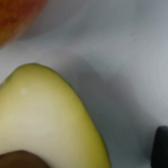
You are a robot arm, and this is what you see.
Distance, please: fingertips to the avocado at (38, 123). It's 32 mm.
